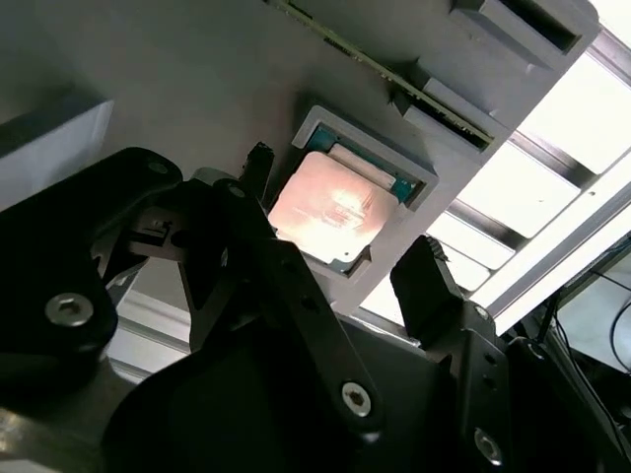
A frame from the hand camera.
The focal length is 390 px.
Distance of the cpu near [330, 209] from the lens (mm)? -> 158 millimetres
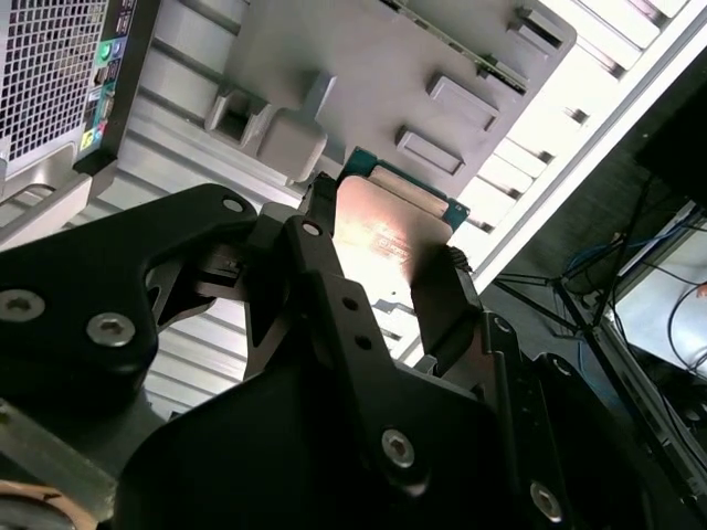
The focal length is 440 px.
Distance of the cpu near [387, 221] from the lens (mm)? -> 145 millimetres
